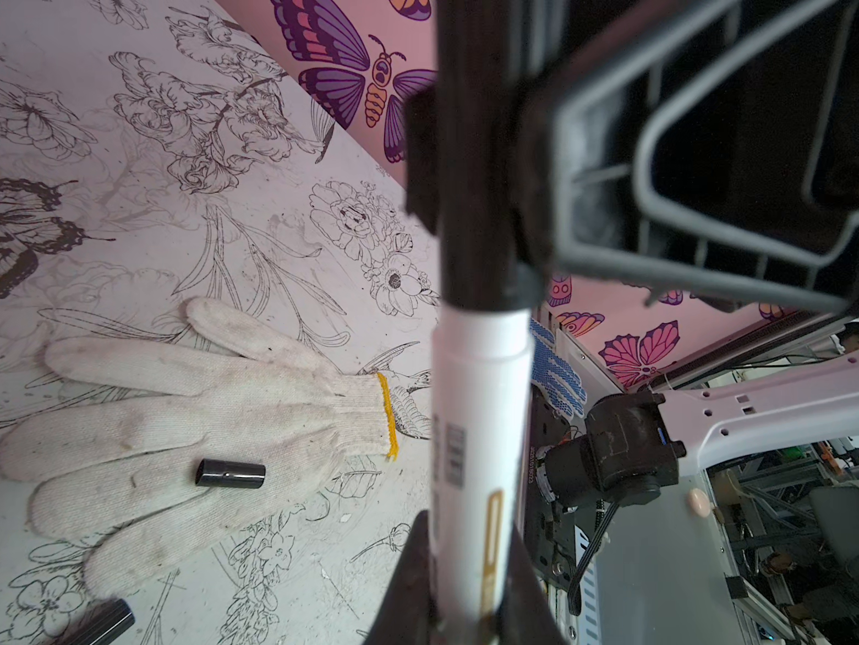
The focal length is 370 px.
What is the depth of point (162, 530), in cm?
19.4
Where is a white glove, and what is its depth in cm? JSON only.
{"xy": [271, 407], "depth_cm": 26.1}
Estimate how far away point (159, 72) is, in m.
0.337
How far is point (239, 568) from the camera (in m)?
0.211
